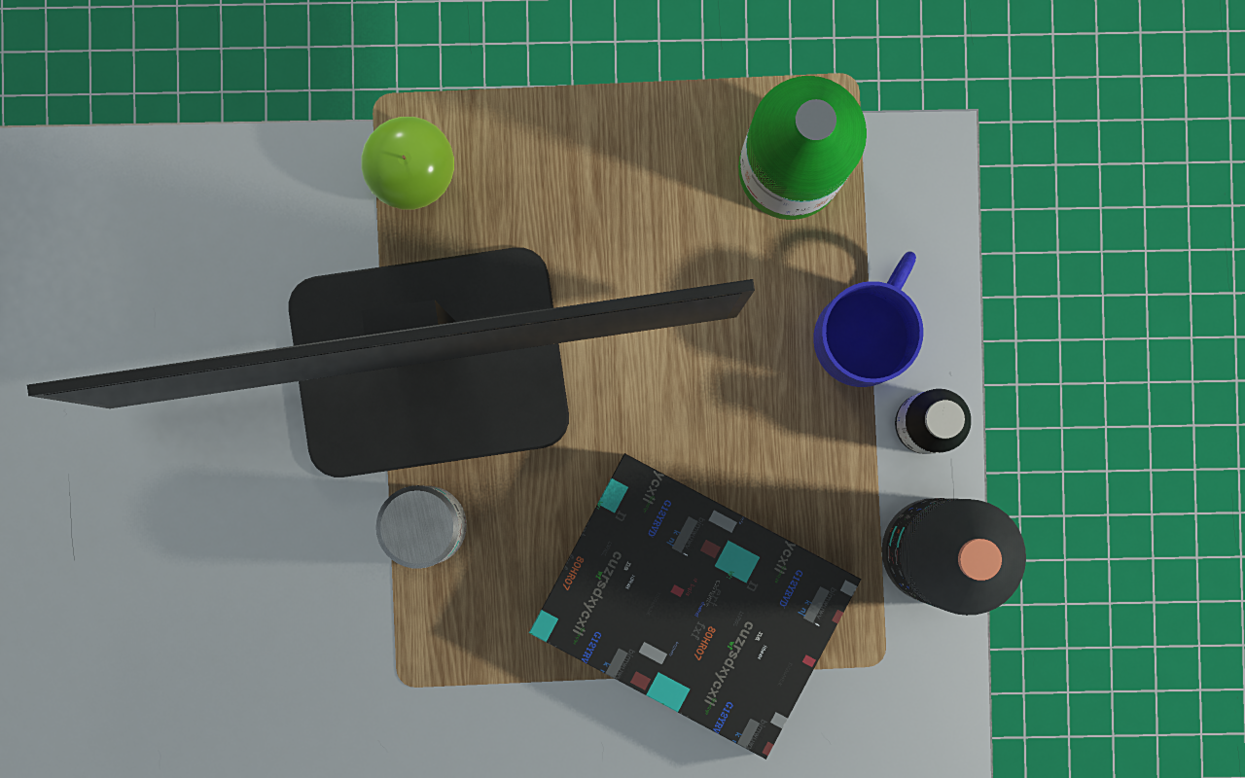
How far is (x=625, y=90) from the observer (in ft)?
7.853

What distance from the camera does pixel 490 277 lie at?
7.801 feet

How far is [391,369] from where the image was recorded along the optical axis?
2375mm

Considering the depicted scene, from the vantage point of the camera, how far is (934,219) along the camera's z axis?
94.14 inches

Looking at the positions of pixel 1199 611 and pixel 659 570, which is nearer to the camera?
pixel 659 570

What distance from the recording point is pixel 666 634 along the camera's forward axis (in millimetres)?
2318

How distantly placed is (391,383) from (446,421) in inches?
2.21

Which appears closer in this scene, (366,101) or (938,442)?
(938,442)

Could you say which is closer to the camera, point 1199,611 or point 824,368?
point 824,368

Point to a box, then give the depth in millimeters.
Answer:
[694,606], 2319 millimeters

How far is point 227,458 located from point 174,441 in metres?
0.047

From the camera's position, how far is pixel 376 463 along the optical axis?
7.783ft

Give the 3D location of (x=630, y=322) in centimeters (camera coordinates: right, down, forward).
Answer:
(0.6, -5.0, 215.1)

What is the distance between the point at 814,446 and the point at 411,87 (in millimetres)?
928

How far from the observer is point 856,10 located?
3.135 m

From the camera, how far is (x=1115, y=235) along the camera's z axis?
3.126 meters

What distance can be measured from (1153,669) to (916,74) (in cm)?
70.3

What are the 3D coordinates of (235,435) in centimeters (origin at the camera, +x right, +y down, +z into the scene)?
(-32.4, 3.9, 238.4)
